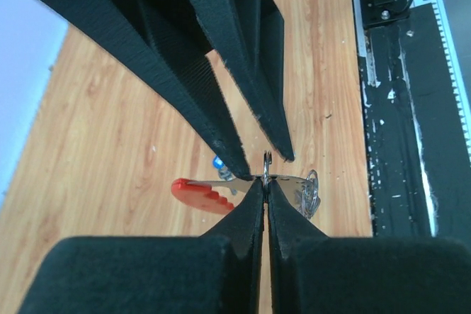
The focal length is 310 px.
Is the red grip at (196, 195) left or right of the gripper, and by how much (inches)?
1.5 inches left
Report the depth value at the red grip at (196, 195). Give it in inches.
6.7 inches
